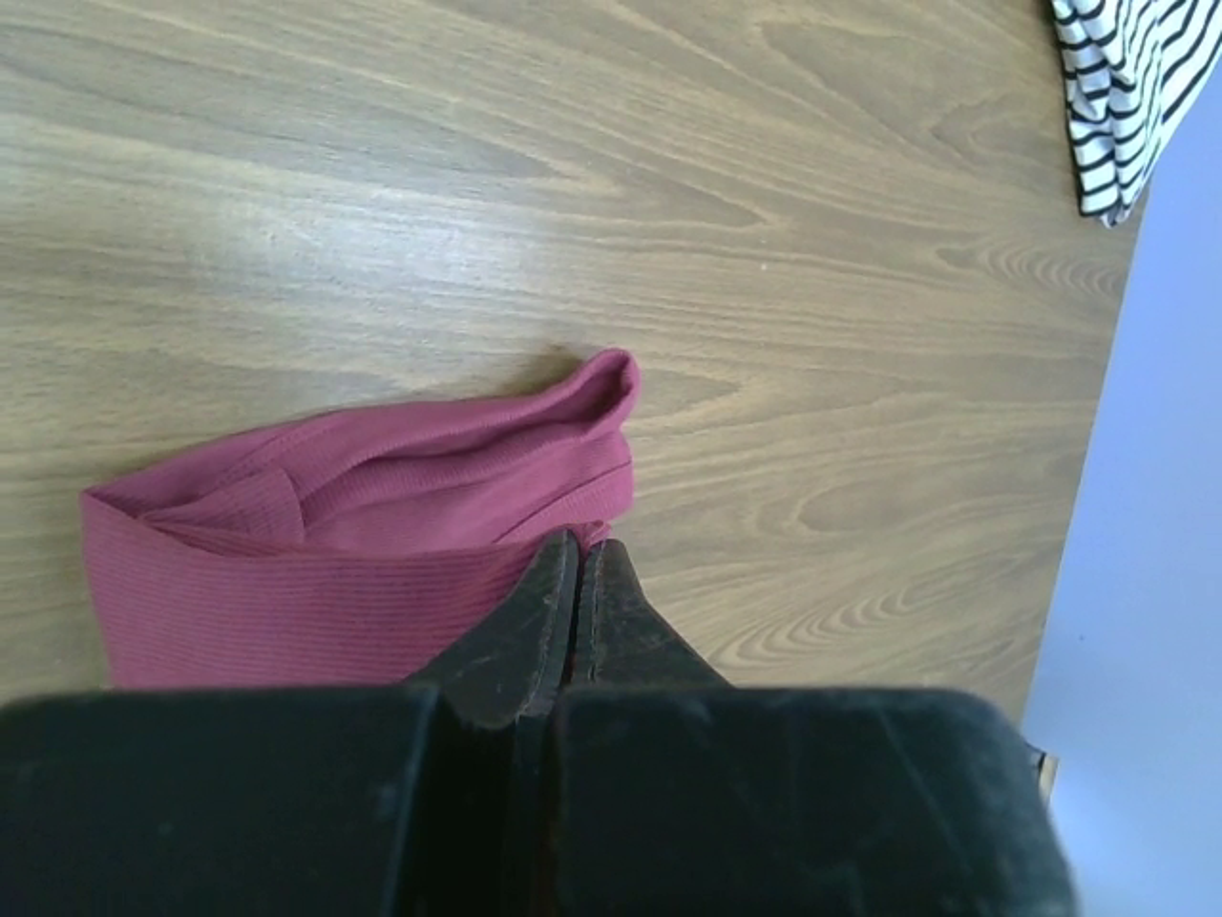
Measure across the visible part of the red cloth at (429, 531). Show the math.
True size ≈ 17.8 cm
Edge pixels: (96, 606), (631, 487)
Size in the image = √((631 − 96)² + (606 − 487)²) = 548 px
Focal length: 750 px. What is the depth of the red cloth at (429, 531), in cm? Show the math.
Distance from the camera = focal length × true size ÷ size in the image = 750 × 17.8 ÷ 548 = 24.4 cm
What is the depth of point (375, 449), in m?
0.228
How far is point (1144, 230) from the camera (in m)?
0.583
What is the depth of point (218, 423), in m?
0.210
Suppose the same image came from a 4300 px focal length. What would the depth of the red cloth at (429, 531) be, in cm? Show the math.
Distance from the camera = focal length × true size ÷ size in the image = 4300 × 17.8 ÷ 548 = 139.7 cm
